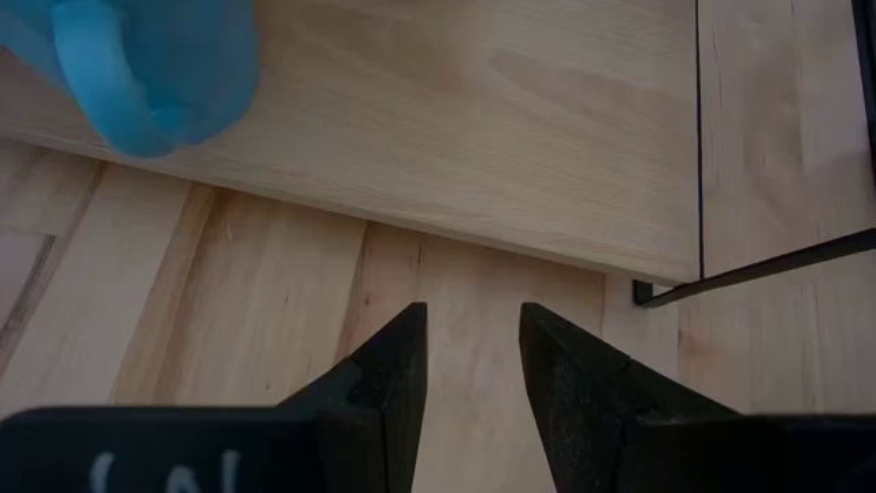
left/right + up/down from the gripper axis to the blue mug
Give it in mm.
left: 100 millimeters and up: 65 millimeters

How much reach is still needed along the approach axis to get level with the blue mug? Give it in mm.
52 millimeters

